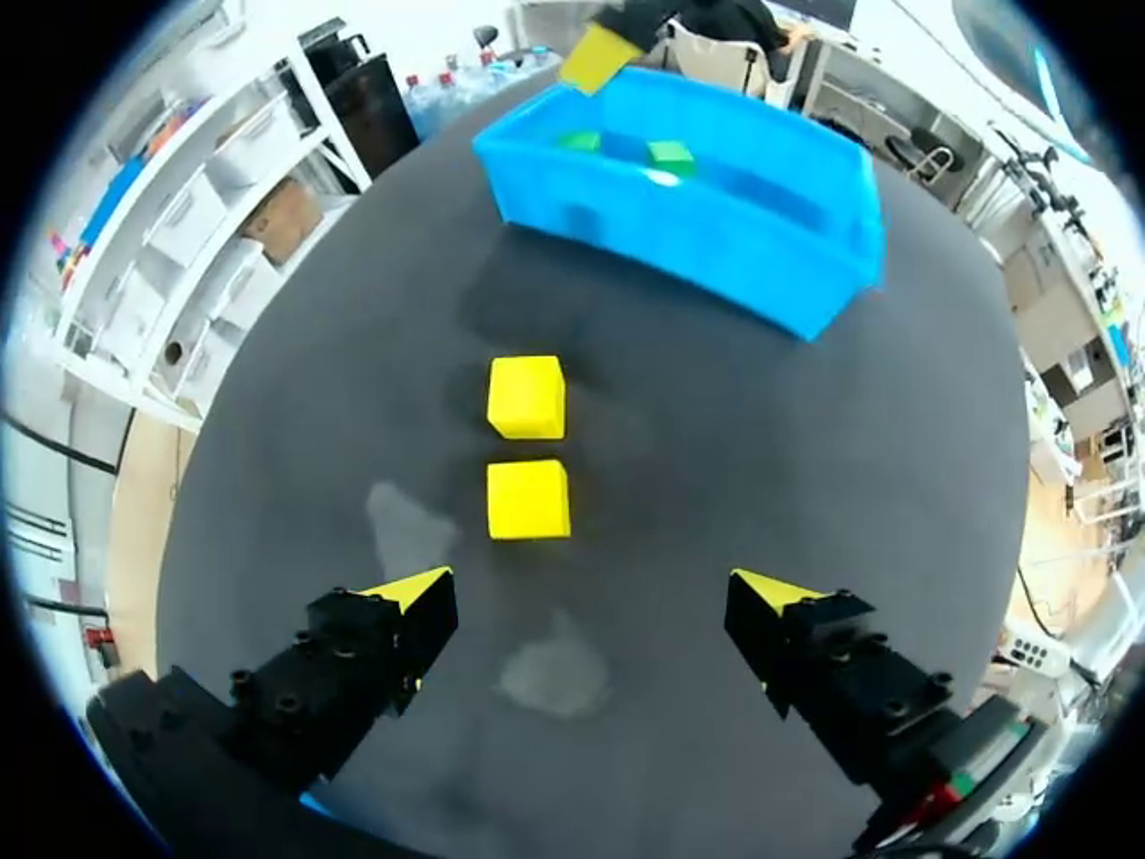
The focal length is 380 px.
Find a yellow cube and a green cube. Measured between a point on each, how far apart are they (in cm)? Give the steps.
Yellow cube: at (526, 491), depth ≈ 14.9 cm
Green cube: at (670, 156), depth ≈ 20.1 cm
Difference in the image plane ≈ 22.8 cm
Depth difference = 20.1 - 14.9 = 5.2 cm
Distance = √(difference in the image plane² + depth difference²) = √(22.8² + 5.2²) = 23.4 cm
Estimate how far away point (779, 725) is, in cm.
13.9
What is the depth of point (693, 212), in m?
0.15
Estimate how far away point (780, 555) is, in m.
0.17
